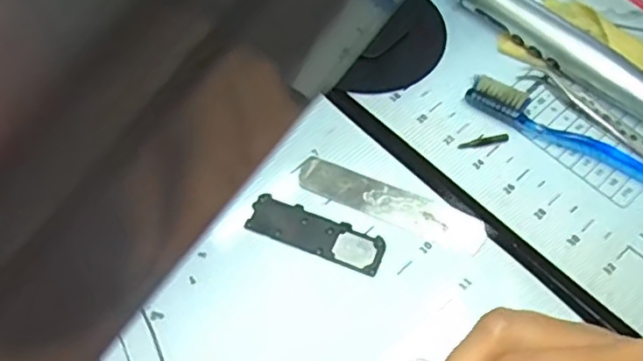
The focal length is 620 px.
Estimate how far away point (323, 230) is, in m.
0.298
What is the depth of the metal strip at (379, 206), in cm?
30.9
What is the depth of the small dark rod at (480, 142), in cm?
32.8
